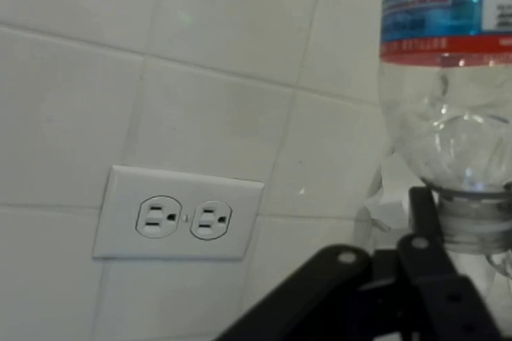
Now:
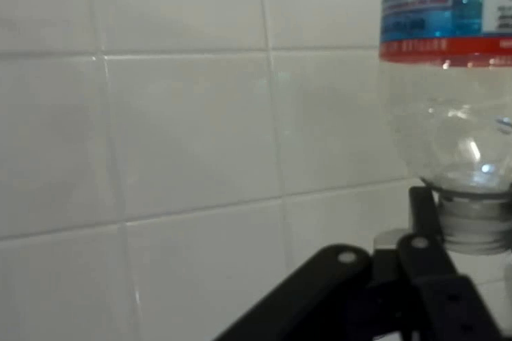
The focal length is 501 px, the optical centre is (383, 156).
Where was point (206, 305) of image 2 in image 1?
[16, 150]
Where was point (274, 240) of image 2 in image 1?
[123, 104]
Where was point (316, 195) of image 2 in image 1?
[189, 72]
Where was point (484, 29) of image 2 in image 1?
moved
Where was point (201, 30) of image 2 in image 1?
out of view
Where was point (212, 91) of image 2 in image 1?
out of view
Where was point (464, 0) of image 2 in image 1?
moved
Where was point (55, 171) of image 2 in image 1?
out of view
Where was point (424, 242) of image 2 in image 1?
on the gripper
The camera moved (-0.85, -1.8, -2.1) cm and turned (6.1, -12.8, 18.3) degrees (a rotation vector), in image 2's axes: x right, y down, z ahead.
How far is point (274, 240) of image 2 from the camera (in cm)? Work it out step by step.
In image 1: (123, 104)
Lens distortion: small
Corrected for the turn = (123, 104) rotated by (-6.1, 12.8, -18.3) degrees = (255, 219)
Disparity in y = 219 - 240 = -21 px
Pixels from centre = 219 - 156 = 63 px
Depth = (focal length · move down - pixels from centre · move ahead) / disparity = (501 · (-1.8) - 63 · (-2.1)) / (-21) = (-901.8 - (-132.3)) / (-21) = -769.5 / (-21) = 36.6 cm
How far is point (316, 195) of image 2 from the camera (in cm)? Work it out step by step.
In image 1: (189, 72)
Lens distortion: small
Corrected for the turn = (189, 72) rotated by (-6.1, 12.8, -18.3) degrees = (301, 172)
Disparity in y = 172 - 195 = -23 px
Pixels from centre = 172 - 156 = 16 px
Depth = (focal length · move down - pixels from centre · move ahead) / disparity = (501 · (-1.8) - 16 · (-2.1)) / (-23) = (-901.8 - (-33.6)) / (-23) = -868.2 / (-23) = 37.7 cm
